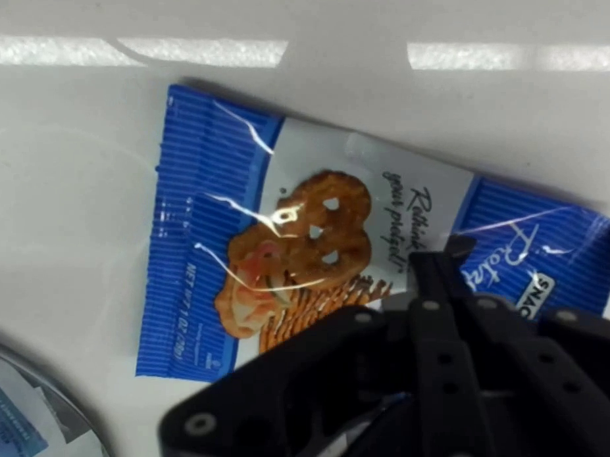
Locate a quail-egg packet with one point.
I'd need a view that shows the quail-egg packet, and this one doesn't.
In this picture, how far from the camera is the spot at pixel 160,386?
231 mm.
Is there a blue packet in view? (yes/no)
Yes.
